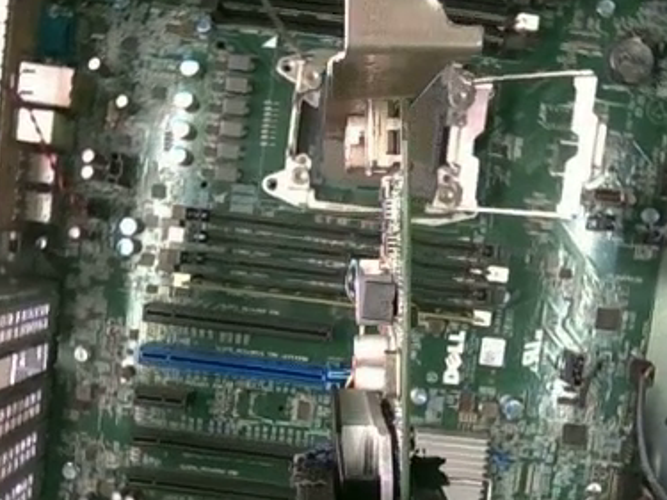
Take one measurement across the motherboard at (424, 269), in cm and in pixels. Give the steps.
Real size: about 29.6 cm
Opposite edges: (34, 235), (653, 290)
Apparent size = sqrt((653 - 34)^2 + (290 - 235)^2) = 621 px
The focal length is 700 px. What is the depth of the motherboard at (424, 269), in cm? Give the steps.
Distance = focal length * real size / apparent size = 700 * 29.6 / 621 = 33.4 cm
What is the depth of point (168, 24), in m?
0.33
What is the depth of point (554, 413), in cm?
34.0
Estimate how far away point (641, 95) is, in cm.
33.2
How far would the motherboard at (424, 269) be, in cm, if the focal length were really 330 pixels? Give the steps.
Distance = focal length * real size / apparent size = 330 * 29.6 / 621 = 15.7 cm
